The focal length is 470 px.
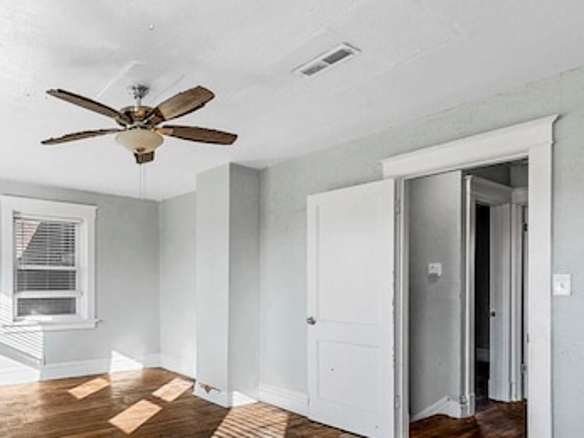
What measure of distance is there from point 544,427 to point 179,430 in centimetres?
253

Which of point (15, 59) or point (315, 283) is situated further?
point (315, 283)

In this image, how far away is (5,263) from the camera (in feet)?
16.2

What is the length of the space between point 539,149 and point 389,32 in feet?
4.22

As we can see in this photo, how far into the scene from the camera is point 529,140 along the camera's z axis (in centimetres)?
323

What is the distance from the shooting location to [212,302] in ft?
15.5

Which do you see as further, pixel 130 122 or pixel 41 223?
pixel 41 223

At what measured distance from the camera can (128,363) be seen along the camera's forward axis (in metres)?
5.95

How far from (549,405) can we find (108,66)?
126 inches

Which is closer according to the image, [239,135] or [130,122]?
[130,122]

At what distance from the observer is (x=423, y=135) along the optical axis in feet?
12.4

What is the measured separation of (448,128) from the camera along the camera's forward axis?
11.9 ft

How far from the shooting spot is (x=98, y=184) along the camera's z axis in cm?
550

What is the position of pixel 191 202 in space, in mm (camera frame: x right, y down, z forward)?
(-1358, -208, 6081)

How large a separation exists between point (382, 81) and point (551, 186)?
3.79 ft

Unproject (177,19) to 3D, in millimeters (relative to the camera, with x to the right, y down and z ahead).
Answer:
(-543, -910, 2198)

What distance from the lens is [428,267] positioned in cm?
468

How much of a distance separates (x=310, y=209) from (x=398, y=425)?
1905 mm

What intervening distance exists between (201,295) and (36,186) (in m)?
2.53

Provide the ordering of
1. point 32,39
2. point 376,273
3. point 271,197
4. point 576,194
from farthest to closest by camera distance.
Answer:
point 271,197 → point 376,273 → point 576,194 → point 32,39

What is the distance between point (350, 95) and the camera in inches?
129

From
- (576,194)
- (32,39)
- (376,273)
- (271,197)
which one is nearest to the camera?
(32,39)

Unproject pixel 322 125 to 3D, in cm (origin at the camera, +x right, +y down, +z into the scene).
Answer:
(19, -70, 382)
